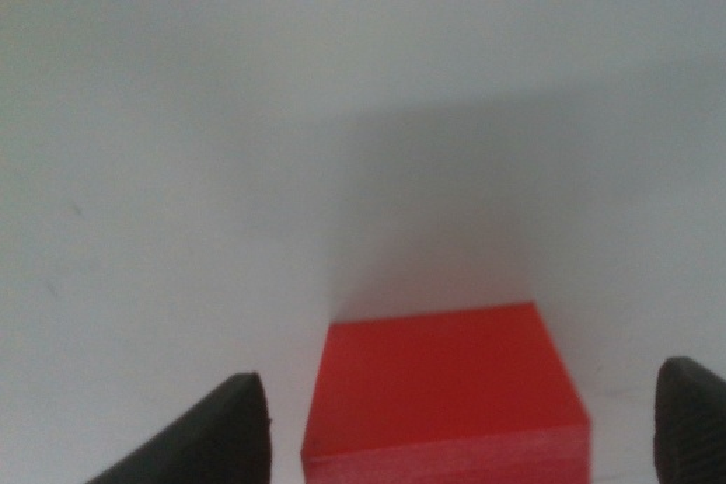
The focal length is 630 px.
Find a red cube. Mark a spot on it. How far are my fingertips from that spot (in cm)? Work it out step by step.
Where the fingertips would meet: at (469, 418), depth ≈ 11.9 cm
Red cube: at (443, 387), depth ≈ 12.0 cm
Forward = object depth − fingertip depth = 12.0 − 11.9 = 0.1 cm
Right of the fingertips ≈ -0.5 cm
Down from the fingertips ≈ -0.6 cm
Distance = √(forward² + right² + down²) = √(0.1² + (-0.5)² + (-0.6)²) = 0.8 cm
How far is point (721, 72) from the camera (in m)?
0.144
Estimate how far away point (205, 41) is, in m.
0.126
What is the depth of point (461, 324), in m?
0.144
